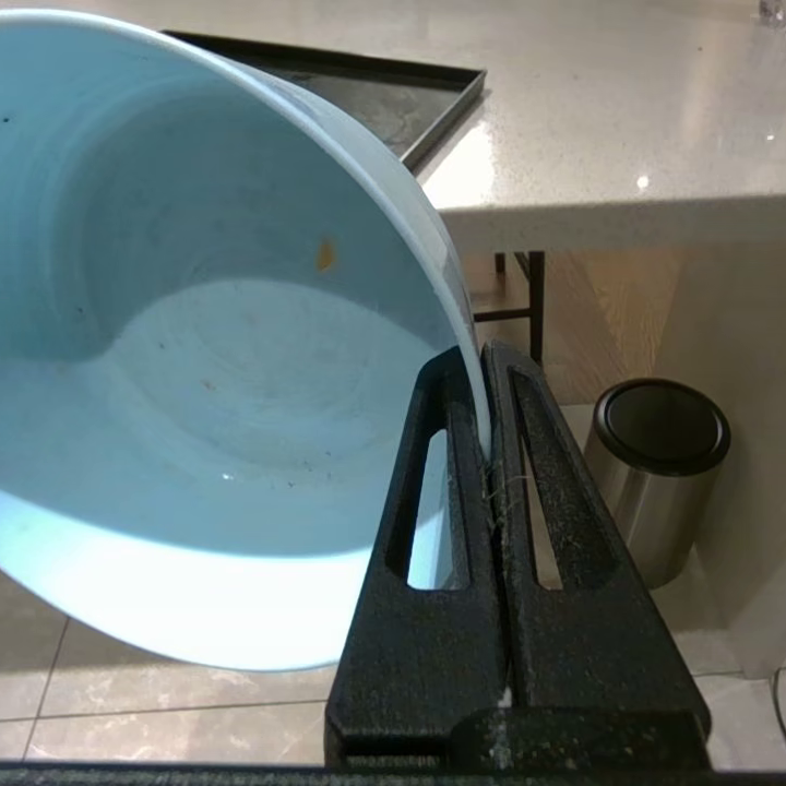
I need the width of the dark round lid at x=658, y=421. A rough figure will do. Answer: Approximately 200 mm
